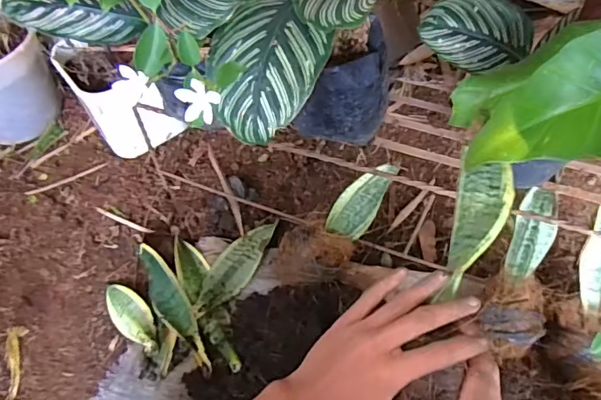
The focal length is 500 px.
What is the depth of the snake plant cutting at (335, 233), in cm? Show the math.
Opposite edges: (273, 267), (397, 171)
True span: about 27.3 cm
Apparent span = sqrt((397 - 273)^2 + (267 - 171)^2) = 157 px
Distance from the camera = focal length * true span / apparent span = 500 * 27.3 / 157 = 86.9 cm
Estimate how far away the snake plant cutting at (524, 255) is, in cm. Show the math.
Opposite edges: (533, 187), (511, 358)
True span: about 26.5 cm
Apparent span = sqrt((533 - 511)^2 + (358 - 187)^2) = 172 px
Distance from the camera = focal length * true span / apparent span = 500 * 26.5 / 172 = 77.0 cm
